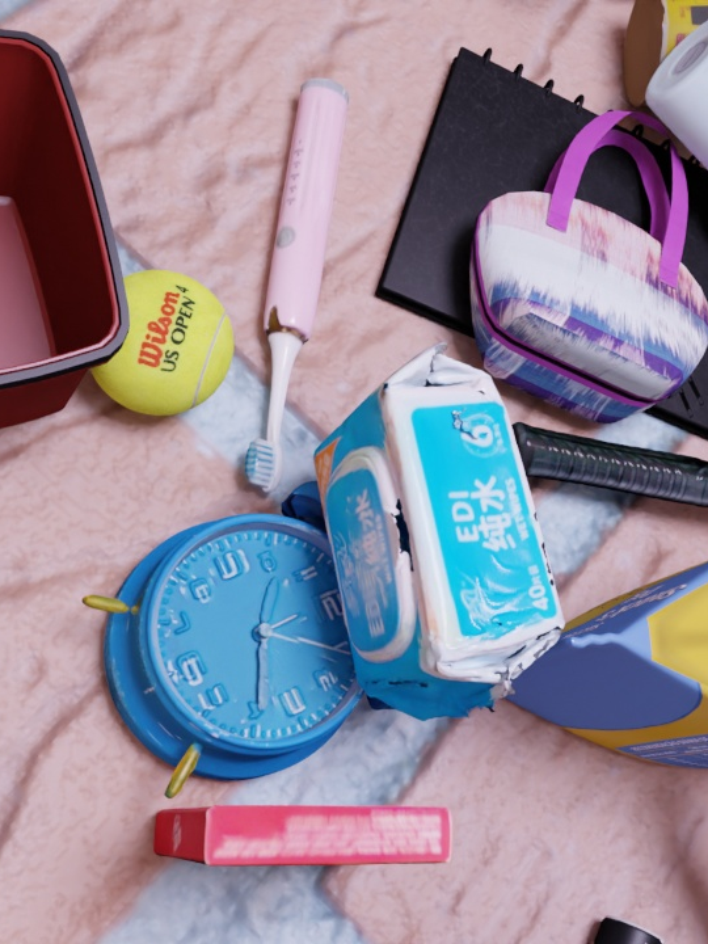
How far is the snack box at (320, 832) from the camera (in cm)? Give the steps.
Endpoints: (154, 836), (451, 836)
Real size ~ 11.7 cm
Apparent size = 451 - 154 = 297 px
Focal length ~ 1200 px
Distance from the camera = focal length * real size / apparent size = 1200 * 11.7 / 297 = 47.3 cm
